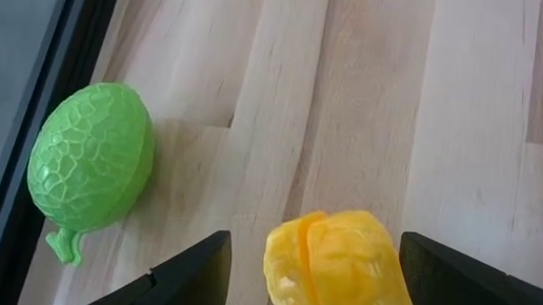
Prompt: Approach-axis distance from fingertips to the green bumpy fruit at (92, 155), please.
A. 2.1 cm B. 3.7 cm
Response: B. 3.7 cm

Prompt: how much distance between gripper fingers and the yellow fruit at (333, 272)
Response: 1.0 cm.

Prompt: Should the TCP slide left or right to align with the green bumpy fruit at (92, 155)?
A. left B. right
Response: A. left

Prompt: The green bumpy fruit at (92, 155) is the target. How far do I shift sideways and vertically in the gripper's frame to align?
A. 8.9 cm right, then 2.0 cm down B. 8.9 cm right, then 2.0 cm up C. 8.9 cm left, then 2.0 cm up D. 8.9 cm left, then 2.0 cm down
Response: C. 8.9 cm left, then 2.0 cm up

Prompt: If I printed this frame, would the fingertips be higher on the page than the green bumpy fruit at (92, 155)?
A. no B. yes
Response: A. no

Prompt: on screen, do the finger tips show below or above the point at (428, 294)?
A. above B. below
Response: A. above

